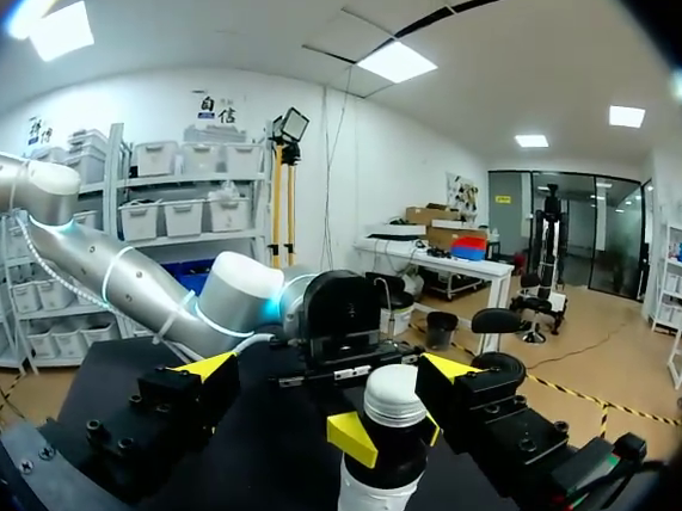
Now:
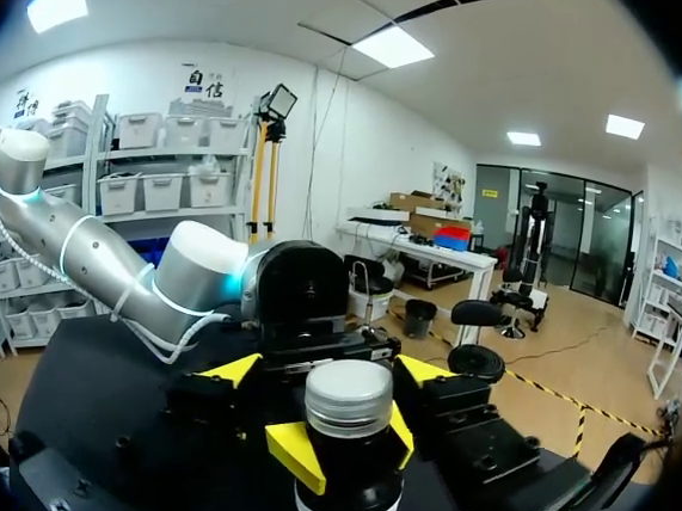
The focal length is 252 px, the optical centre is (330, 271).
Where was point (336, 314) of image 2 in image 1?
[371, 329]
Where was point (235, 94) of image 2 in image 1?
[248, 119]
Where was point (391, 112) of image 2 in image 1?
[400, 127]
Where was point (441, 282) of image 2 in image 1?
[460, 292]
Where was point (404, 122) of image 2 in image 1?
[413, 135]
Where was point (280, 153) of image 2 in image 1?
[295, 175]
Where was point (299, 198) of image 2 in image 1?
[317, 219]
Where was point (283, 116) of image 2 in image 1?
[297, 139]
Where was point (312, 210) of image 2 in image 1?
[330, 230]
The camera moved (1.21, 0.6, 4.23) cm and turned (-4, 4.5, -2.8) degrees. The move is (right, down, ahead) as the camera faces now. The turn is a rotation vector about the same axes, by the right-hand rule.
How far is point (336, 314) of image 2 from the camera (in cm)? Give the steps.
In image 1: (371, 329)
Lens distortion: small
Without the rotation = (371, 329) rotated by (4, -4.5, 2.8) degrees = (348, 312)
Shift in x = 348 − 336 = 12 px
Pixels from centre = 348 − 330 = 18 px
Depth = (focal length × move right − pixels from centre × move ahead) ÷ shift = (252 × 1.21 − 18 × 4.23) ÷ 12 = (304.92 − 76.14) ÷ 12 = 228.78 ÷ 12 = 19.1 cm
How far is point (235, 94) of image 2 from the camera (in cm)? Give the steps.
In image 1: (248, 119)
Lens distortion: too large to triangulate
Depth ≈ 178.2 cm
